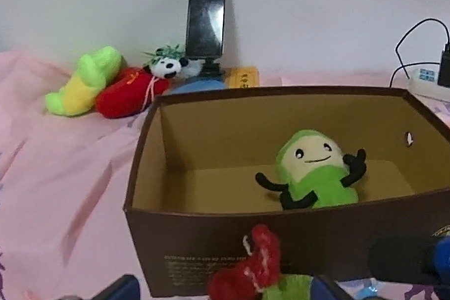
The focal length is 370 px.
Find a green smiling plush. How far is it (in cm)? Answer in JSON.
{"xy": [316, 174], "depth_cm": 34.6}
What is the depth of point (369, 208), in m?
0.249
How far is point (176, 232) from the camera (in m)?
0.254
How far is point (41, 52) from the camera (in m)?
0.691
